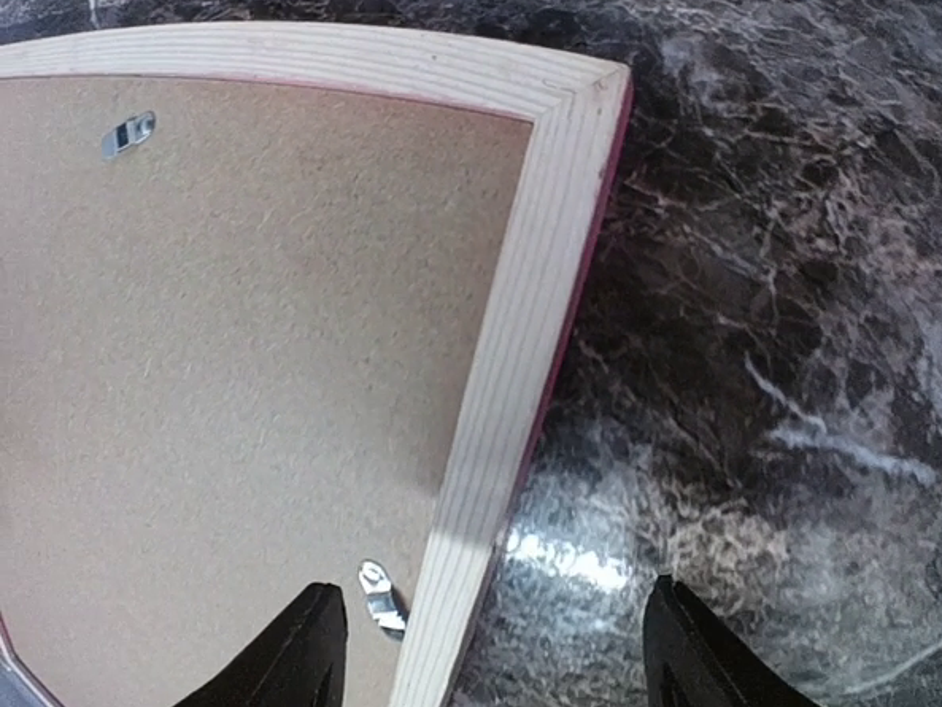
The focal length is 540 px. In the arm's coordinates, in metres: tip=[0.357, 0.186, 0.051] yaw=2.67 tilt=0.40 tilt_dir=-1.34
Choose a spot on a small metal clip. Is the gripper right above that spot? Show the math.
Small metal clip: at (135, 129)
Where the gripper would land: (534, 527)
Gap right in the picture: about -0.127 m
Gap up in the picture: about 0.110 m
Picture right, in the arm's axes = (cos(yaw), sin(yaw)) = (cos(2.67), sin(2.67)) = (-0.891, 0.454)
Picture up, in the arm's axes = (-sin(yaw), cos(yaw)) = (-0.454, -0.891)
Move = gap right * picture right + gap up * picture up = -0.127 * (-0.891, 0.454) + 0.110 * (-0.454, -0.891) = (0.063, -0.156) m
Goal = tip + move = (0.357, 0.186) + (0.063, -0.156) = (0.420, 0.030) m
Length of the move = sqrt(0.063^2 + (-0.156)^2) = 0.168 m
Lined up (within 0.02 m)? 0.168 >= 0.02, so no
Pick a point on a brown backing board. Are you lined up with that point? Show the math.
Brown backing board: at (242, 302)
Where the gripper would land: (534, 527)
Gap right in the picture: about -0.078 m
Gap up in the picture: about 0.054 m
Picture right, in the arm's axes = (cos(yaw), sin(yaw)) = (cos(2.67), sin(2.67)) = (-0.891, 0.454)
Picture up, in the arm's axes = (-sin(yaw), cos(yaw)) = (-0.454, -0.891)
Move = gap right * picture right + gap up * picture up = -0.078 * (-0.891, 0.454) + 0.054 * (-0.454, -0.891) = (0.045, -0.084) m
Goal = tip + move = (0.357, 0.186) + (0.045, -0.084) = (0.402, 0.102) m
Length of the move = sqrt(0.045^2 + (-0.084)^2) = 0.095 m
Lined up (within 0.02 m)? 0.095 >= 0.02, so no
